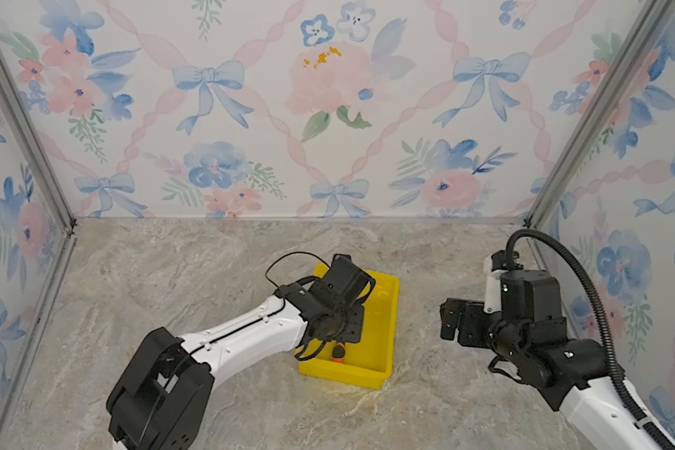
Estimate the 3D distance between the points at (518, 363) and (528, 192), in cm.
74.6
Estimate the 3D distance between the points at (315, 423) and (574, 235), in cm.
73.5
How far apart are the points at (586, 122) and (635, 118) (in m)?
0.100
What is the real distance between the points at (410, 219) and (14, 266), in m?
0.928
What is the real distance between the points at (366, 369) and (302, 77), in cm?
58.3
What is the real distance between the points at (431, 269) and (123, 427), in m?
0.816
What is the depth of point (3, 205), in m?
0.989
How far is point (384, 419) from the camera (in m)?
0.910
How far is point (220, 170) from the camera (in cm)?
114.9
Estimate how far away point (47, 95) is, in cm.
100.0
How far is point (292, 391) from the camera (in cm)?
94.8
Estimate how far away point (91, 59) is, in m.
0.944
